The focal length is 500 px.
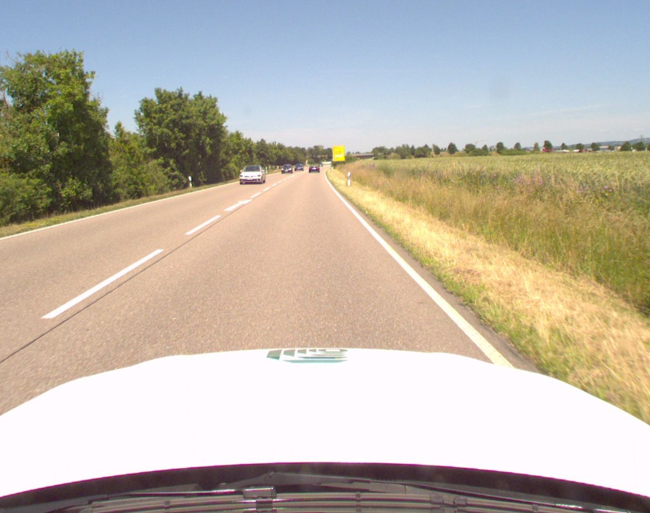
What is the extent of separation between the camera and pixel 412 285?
6397mm

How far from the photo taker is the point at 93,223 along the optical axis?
523 inches

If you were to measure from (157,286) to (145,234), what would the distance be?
5082mm

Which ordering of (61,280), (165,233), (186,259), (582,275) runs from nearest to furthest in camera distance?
1. (61,280)
2. (582,275)
3. (186,259)
4. (165,233)

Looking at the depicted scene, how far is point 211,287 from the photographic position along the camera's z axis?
6.35 m

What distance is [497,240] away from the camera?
10.7m

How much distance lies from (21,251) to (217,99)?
34786 millimetres

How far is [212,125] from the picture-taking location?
36.8 m

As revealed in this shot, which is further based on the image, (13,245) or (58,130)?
(58,130)

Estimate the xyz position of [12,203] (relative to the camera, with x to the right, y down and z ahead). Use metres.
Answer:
(-9.56, -1.57, 14.65)

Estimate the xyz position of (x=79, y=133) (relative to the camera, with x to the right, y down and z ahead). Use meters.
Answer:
(-9.41, -4.57, 17.96)

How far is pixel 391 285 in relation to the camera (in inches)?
251

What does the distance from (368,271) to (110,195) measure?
1757 cm

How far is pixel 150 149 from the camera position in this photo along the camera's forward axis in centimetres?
3106

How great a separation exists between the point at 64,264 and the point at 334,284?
438cm

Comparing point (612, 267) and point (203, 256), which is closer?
point (612, 267)

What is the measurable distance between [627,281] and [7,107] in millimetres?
19259

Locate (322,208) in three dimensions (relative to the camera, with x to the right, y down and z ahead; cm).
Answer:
(-12, -161, 1674)

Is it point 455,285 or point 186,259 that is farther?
point 186,259

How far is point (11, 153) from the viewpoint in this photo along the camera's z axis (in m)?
15.3

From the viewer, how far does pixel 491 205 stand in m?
12.3

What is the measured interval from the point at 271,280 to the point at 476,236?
6.33 meters

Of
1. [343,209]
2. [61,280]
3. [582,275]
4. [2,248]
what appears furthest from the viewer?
[343,209]
